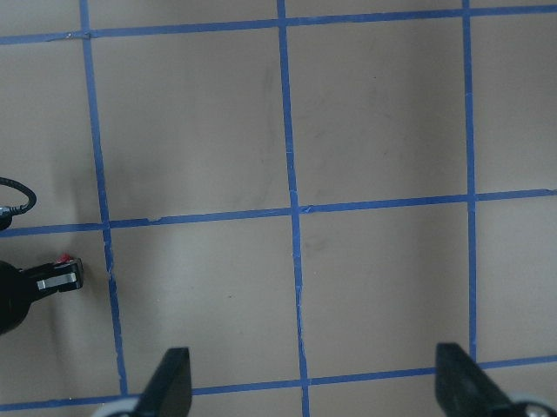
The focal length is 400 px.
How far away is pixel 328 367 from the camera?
0.551 m

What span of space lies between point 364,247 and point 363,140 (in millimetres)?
141

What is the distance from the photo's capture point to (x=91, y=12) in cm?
49.3

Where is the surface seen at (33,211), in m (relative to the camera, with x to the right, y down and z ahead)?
(-0.314, 0.002, 0.513)

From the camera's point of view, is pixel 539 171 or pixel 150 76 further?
pixel 539 171

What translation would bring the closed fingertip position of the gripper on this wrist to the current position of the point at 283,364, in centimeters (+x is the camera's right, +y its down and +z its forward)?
(-0.7, 15.2, 38.7)

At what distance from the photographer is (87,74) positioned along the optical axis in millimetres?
500

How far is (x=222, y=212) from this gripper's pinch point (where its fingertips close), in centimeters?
37.7

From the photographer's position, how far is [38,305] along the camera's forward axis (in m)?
0.525

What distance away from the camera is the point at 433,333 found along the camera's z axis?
1.814ft

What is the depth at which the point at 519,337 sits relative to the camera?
55.9cm

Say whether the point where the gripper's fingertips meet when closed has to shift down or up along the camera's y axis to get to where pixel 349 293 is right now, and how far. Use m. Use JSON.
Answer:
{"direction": "down", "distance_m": 0.054}

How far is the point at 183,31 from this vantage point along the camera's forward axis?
0.500 metres

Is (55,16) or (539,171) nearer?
(55,16)

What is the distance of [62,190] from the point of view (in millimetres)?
513

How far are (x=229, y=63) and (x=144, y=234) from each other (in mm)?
243

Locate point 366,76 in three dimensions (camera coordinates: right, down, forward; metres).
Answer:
(0.111, -0.170, 0.515)

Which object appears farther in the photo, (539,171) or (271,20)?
(539,171)

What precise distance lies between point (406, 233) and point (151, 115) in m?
0.363

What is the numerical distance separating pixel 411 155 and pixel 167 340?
1.323 ft

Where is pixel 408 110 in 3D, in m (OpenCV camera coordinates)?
(0.167, -0.128, 0.522)

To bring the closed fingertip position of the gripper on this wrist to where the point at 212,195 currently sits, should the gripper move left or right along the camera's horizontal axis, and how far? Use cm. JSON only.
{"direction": "left", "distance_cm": 9.8}

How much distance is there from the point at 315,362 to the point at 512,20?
518mm

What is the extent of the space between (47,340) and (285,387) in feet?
1.060

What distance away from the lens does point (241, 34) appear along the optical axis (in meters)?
0.503
